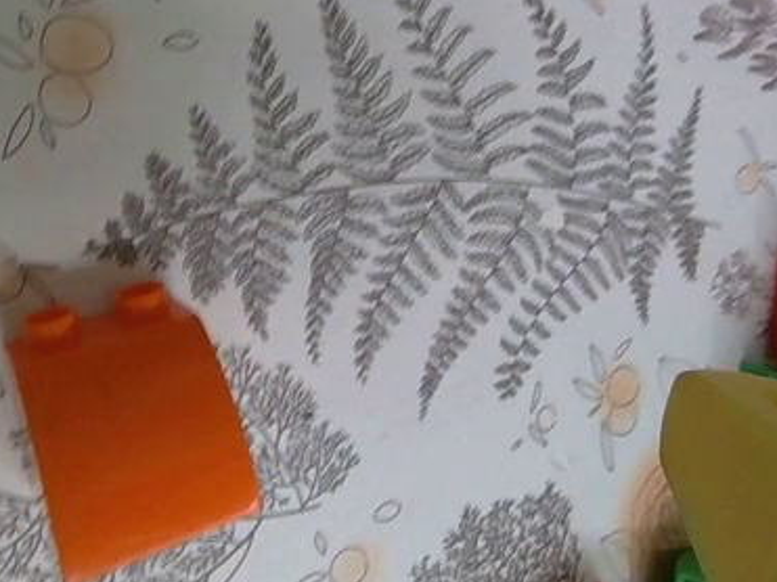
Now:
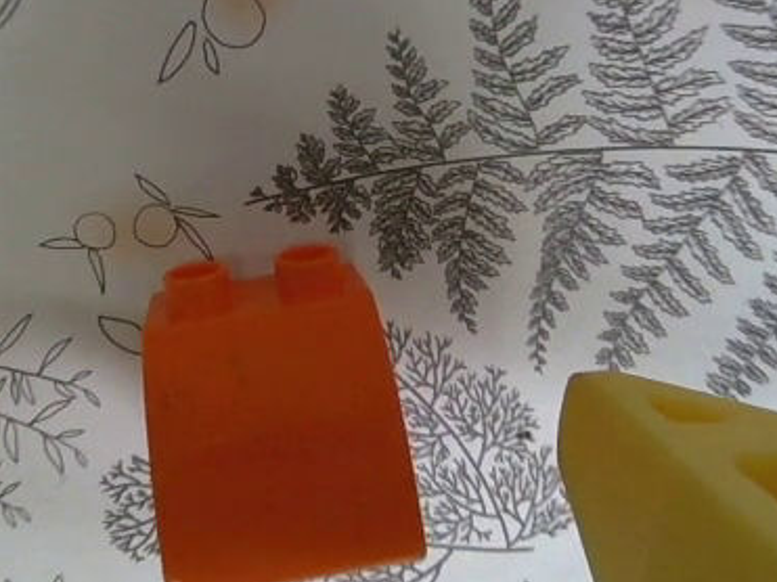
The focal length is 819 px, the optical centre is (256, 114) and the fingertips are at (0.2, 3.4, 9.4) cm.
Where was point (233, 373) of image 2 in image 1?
[100, 391]
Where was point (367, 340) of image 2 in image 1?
[201, 350]
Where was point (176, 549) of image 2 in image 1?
[68, 538]
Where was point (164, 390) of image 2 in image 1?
[42, 410]
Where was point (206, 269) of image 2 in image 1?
[59, 311]
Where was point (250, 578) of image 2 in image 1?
[132, 551]
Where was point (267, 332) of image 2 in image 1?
[120, 355]
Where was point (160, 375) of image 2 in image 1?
[36, 400]
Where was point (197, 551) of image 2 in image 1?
[86, 536]
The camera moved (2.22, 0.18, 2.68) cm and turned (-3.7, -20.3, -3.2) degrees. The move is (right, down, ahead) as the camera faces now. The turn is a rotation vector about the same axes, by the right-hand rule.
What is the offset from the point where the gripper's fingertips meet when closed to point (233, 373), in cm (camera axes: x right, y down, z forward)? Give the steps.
In image 1: (100, 391)
Lens distortion: small
Without the rotation = (100, 391) rotated by (3.7, 20.3, 3.2) degrees = (380, 330)
Disparity in x = 380 - 233 = 147 px
Pixels from centre = 380 - 256 = 124 px
Depth = (focal length * move right - pixels from centre * move ahead) / disparity = (819 * 2.22 - 124 * 2.68) / 147 = (1818.18 - 332.32) / 147 = 1485.86 / 147 = 10.1 cm
Right of the camera = (x - centre x) * depth / focal length = (233 - 256) * 10.1 / 819 = -0.3 cm
Down from the camera = (y - centre y) * depth / focal length = (373 - 114) * 10.1 / 819 = 3.2 cm
From the fingertips = (right, down, depth) - fingertips = (-0.3, 3.2, 10.1) - (0.2, 3.4, 9.4) = (-0.5, -0.2, 0.7) cm
Is that point where the fingertips would close? maybe
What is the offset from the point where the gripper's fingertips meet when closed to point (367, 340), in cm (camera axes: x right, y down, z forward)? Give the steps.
In image 1: (201, 350)
Lens distortion: small
Without the rotation = (201, 350) rotated by (3.7, 20.3, 3.2) degrees = (484, 306)
Disparity in x = 484 - 367 = 117 px
Pixels from centre = 484 - 256 = 228 px
Depth = (focal length * move right - pixels from centre * move ahead) / disparity = (819 * 2.22 - 228 * 2.68) / 117 = (1818.18 - 611.04) / 117 = 1207.14 / 117 = 10.3 cm
Right of the camera = (x - centre x) * depth / focal length = (367 - 256) * 10.3 / 819 = 1.4 cm
Down from the camera = (y - centre y) * depth / focal length = (340 - 114) * 10.3 / 819 = 2.8 cm
From the fingertips = (right, down, depth) - fingertips = (1.4, 2.8, 10.3) - (0.2, 3.4, 9.4) = (1.2, -0.6, 0.9) cm
Is that point where the fingertips would close? maybe
